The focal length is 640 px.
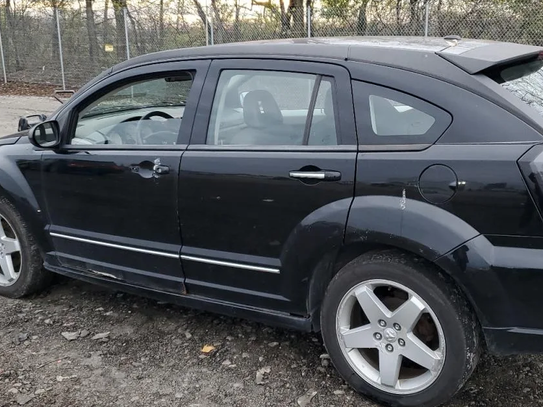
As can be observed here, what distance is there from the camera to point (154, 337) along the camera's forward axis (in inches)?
154

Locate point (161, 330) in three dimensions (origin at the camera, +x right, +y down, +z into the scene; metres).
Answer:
(-0.68, 0.78, 4.01)

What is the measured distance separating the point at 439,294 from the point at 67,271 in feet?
8.36

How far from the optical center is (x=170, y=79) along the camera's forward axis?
3.79 meters

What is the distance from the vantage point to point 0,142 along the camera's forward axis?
464 cm

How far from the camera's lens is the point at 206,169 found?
11.3 feet

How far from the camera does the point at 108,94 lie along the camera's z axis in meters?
4.07

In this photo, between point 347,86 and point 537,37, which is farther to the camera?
point 537,37

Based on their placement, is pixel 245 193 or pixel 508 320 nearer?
pixel 508 320

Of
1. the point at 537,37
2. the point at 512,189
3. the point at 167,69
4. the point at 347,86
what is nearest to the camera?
the point at 512,189

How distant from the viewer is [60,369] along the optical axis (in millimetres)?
3584

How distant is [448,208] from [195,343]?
5.97ft

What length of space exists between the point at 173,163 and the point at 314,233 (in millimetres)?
955

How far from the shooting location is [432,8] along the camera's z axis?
41.1 ft

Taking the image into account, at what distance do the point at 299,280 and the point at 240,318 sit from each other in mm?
621

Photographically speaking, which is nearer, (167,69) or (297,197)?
(297,197)

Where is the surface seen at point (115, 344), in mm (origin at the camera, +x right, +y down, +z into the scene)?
(-917, 836, 3859)

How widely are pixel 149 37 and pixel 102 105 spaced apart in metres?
13.8

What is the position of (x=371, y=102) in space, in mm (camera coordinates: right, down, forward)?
(470, -476, 3008)

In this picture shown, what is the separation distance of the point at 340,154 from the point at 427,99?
18.6 inches

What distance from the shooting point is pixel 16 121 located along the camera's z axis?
13.4 m

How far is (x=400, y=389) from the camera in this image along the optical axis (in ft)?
9.74

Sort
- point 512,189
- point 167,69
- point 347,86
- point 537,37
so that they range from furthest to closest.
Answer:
point 537,37 > point 167,69 > point 347,86 > point 512,189
